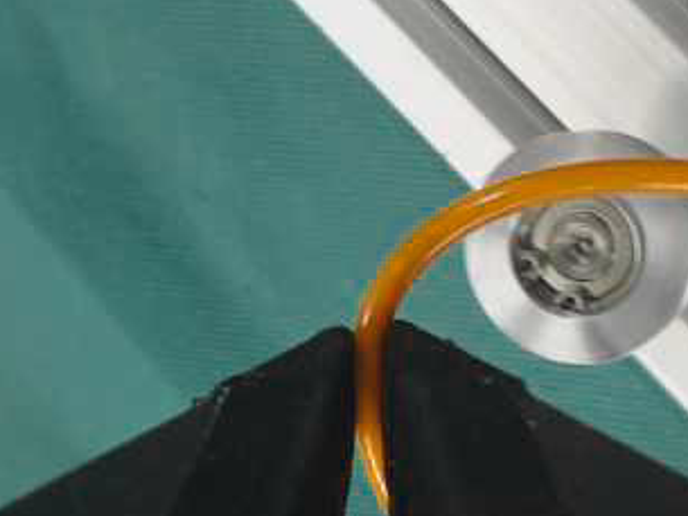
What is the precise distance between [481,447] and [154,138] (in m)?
0.20

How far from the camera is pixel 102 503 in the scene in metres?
0.09

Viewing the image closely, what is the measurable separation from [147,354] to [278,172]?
49 millimetres

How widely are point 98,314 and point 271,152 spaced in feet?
0.18

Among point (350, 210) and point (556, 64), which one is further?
point (350, 210)

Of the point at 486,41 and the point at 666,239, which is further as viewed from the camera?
the point at 486,41

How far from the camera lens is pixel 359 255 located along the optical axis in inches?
11.19

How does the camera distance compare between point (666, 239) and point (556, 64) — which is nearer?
point (666, 239)

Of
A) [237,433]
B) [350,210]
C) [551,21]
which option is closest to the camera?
[237,433]

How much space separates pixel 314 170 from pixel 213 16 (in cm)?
3.7

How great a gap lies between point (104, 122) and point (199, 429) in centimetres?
19.9

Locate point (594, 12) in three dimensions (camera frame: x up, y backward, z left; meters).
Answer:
(0.039, -0.235, -0.040)

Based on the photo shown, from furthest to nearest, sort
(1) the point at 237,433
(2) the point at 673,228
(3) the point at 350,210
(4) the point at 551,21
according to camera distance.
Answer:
(3) the point at 350,210, (4) the point at 551,21, (2) the point at 673,228, (1) the point at 237,433

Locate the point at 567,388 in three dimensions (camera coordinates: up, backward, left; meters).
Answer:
(-0.024, -0.272, -0.042)

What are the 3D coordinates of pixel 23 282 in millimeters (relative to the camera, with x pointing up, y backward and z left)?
(-5, -315, 69)

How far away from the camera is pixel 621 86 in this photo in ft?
0.77

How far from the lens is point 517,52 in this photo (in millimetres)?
241

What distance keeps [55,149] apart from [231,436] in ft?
0.68

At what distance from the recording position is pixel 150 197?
30.0 centimetres

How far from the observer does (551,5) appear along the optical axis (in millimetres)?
238

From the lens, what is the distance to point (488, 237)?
20.2 centimetres

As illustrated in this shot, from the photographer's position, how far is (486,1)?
0.24 m

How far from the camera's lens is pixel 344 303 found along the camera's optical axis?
0.941ft
